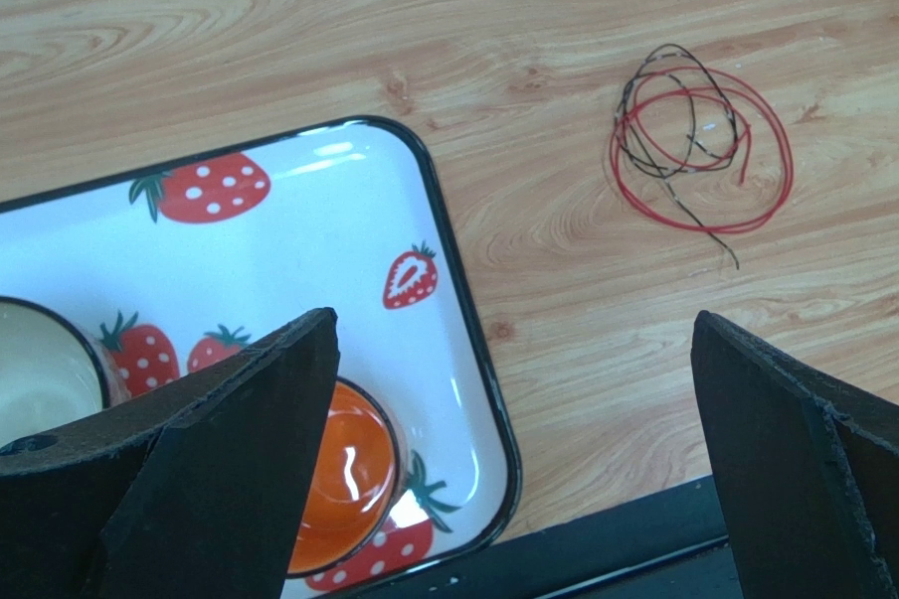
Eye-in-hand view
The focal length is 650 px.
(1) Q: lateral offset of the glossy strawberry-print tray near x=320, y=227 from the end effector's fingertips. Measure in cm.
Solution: 12.2 centimetres left to line up with the glossy strawberry-print tray near x=320, y=227.
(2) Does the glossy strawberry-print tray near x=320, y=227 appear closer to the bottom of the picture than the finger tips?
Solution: No.
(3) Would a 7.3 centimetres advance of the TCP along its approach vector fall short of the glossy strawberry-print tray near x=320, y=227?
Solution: Yes.
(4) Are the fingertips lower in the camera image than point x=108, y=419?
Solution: No.
